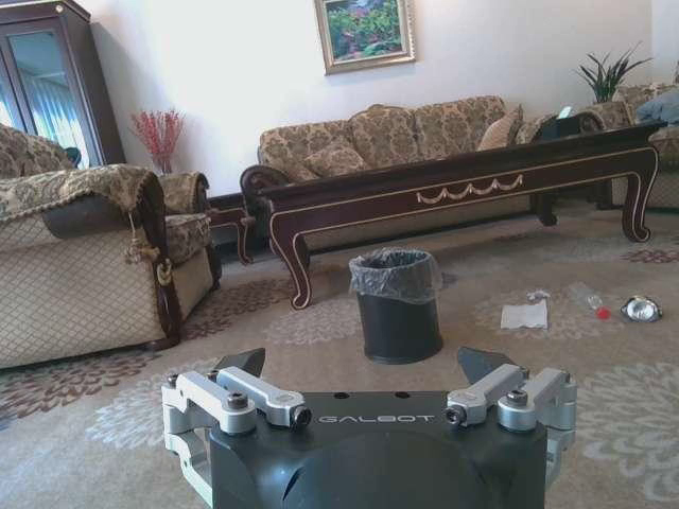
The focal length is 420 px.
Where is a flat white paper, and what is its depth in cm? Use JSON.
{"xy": [524, 314], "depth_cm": 126.8}
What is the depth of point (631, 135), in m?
1.720
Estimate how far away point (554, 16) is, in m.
3.610
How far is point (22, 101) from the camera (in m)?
2.980
